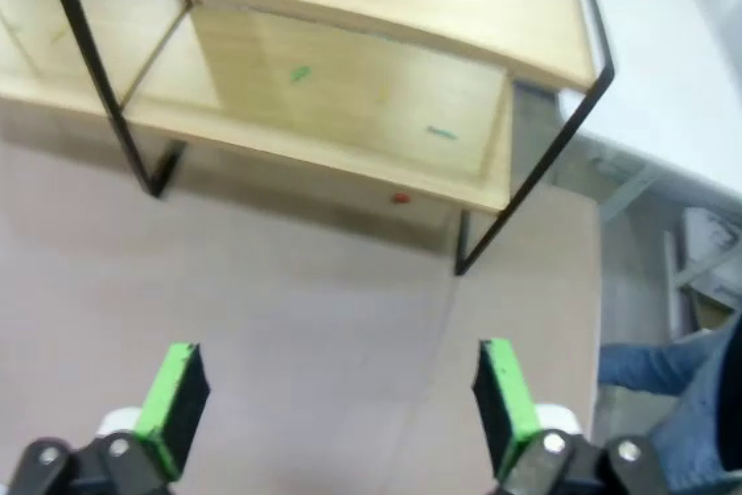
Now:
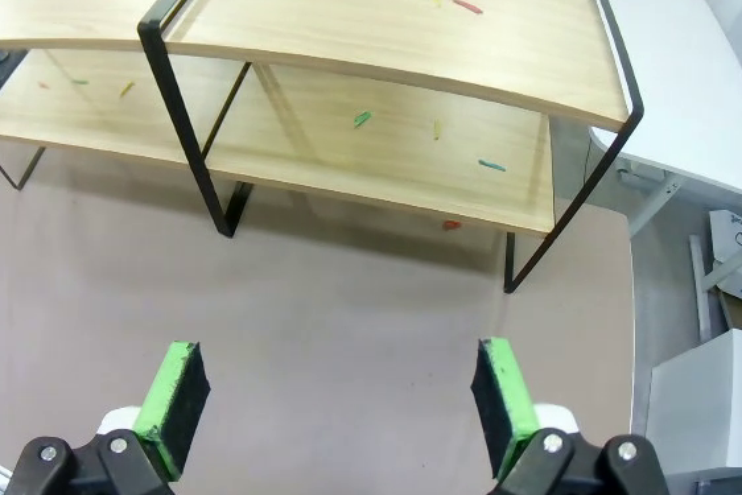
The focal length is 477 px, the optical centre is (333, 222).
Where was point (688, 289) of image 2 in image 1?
[659, 285]
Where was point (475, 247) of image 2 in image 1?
[424, 224]
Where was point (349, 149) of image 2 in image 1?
[282, 106]
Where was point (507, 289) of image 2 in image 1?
[458, 272]
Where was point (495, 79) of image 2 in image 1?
[439, 23]
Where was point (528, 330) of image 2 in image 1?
[478, 319]
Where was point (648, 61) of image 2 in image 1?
[631, 44]
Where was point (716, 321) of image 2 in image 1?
[686, 320]
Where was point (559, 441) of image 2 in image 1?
on the gripper
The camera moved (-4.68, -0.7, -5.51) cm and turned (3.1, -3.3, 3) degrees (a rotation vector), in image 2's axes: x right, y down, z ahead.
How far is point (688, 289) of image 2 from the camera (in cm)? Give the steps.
Match in image 1: (659, 285)
Lens distortion: too large to triangulate
Depth by eye: about 133.1 cm
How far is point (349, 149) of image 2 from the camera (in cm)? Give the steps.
Match in image 1: (282, 106)
Lens distortion: small
Corrected for the turn = (282, 106) rotated by (-3.1, 3.3, -3) degrees = (305, 136)
Shift in x = 305 - 349 = -44 px
Pixels from centre = 305 - 333 = -28 px
Depth = (focal length * move right - pixels from centre * move ahead) / shift = (477 * (-4.68) - (-28) * (-5.51)) / (-44) = (-2232.36 - 154.28) / (-44) = -2386.64 / (-44) = 54.2 cm
